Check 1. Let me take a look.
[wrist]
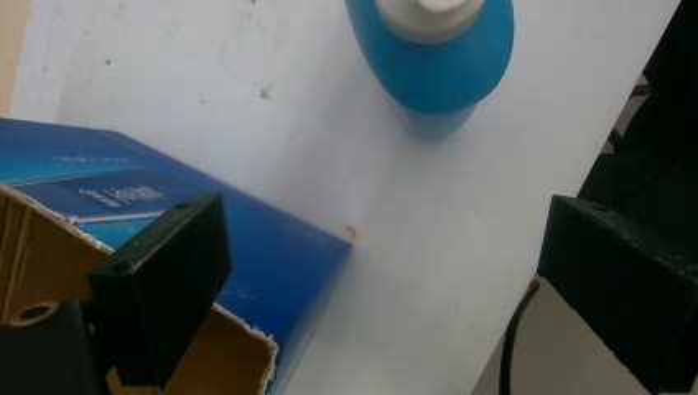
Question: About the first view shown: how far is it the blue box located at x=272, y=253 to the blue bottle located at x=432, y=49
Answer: 15.4 cm

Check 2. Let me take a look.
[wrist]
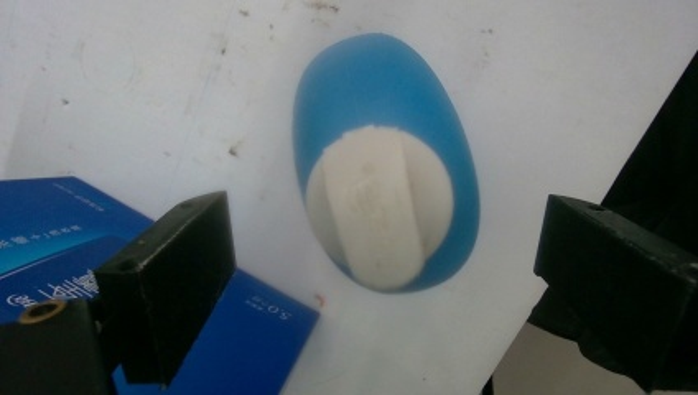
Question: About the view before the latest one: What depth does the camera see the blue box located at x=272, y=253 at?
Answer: 21.8 cm

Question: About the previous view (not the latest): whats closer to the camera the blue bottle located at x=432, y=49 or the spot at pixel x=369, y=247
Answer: the blue bottle located at x=432, y=49

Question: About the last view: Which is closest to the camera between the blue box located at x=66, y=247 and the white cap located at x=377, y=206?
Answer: the white cap

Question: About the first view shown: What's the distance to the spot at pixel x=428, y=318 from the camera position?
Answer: 29.5 cm

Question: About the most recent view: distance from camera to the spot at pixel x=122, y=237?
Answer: 25.4 cm

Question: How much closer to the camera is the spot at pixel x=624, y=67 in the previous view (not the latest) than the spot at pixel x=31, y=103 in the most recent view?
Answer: 5.2 cm

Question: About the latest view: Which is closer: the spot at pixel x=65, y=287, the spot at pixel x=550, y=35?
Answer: the spot at pixel x=65, y=287

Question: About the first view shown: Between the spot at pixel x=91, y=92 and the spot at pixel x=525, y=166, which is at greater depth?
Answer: the spot at pixel x=91, y=92

